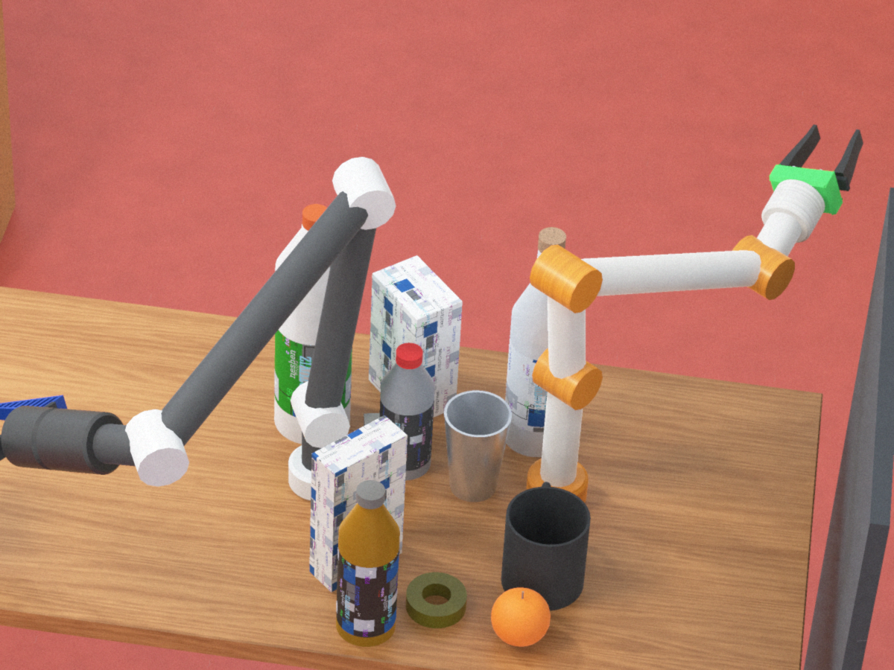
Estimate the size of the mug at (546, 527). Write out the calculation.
True span ≈ 11.9 cm
Opposite edges: (540, 594), (551, 487)
Span in the image = √((551 - 540)² + (594 - 487)²) = 108 px
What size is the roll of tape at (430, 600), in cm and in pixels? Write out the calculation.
True span ≈ 6.5 cm
Opposite edges: (406, 600), (465, 600)
Span in the image = 465 - 406 = 59 px
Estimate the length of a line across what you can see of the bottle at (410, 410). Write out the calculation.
True span ≈ 5.9 cm
Opposite edges: (380, 409), (433, 412)
Span in the image = √((433 - 380)² + (412 - 409)²) = 53 px
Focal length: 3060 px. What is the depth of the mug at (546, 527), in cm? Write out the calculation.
Depth = focal length · true span / span in the image = 3060 · 11.9 / 108 = 337.2 cm
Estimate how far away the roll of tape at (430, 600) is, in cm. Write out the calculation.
Depth = focal length · true span / span in the image = 3060 · 6.5 / 59 = 337.1 cm
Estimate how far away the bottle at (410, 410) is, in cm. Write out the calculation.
Depth = focal length · true span / span in the image = 3060 · 5.9 / 53 = 340.6 cm
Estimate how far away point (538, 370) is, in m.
3.348
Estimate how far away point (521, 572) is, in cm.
332.0
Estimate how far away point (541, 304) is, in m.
3.392
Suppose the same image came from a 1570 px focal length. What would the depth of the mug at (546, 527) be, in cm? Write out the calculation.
Depth = focal length · true span / span in the image = 1570 · 11.9 / 108 = 173.0 cm
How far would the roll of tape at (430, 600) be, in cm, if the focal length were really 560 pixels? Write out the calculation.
Depth = focal length · true span / span in the image = 560 · 6.5 / 59 = 61.7 cm
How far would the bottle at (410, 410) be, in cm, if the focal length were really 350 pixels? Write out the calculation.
Depth = focal length · true span / span in the image = 350 · 5.9 / 53 = 39.0 cm
